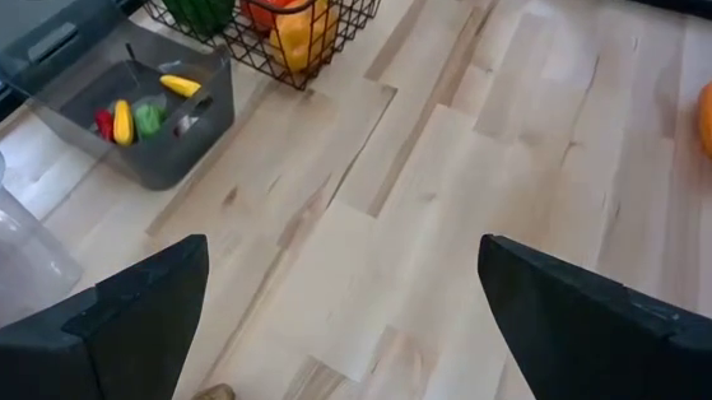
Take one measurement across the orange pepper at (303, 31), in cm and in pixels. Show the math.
True size ≈ 5.8 cm
Opposite edges: (296, 12), (317, 66)
Size in pixels = sqrt((317 - 296)^2 + (66 - 12)^2) = 58 px
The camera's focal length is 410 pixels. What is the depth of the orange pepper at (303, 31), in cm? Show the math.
Distance from the camera = focal length * true size / size in pixels = 410 * 5.8 / 58 = 41.0 cm
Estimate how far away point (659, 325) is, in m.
0.06
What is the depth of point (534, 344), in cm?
8.5
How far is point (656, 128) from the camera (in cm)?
41.1
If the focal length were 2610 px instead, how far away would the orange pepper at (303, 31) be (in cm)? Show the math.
Distance from the camera = focal length * true size / size in pixels = 2610 * 5.8 / 58 = 261.0 cm
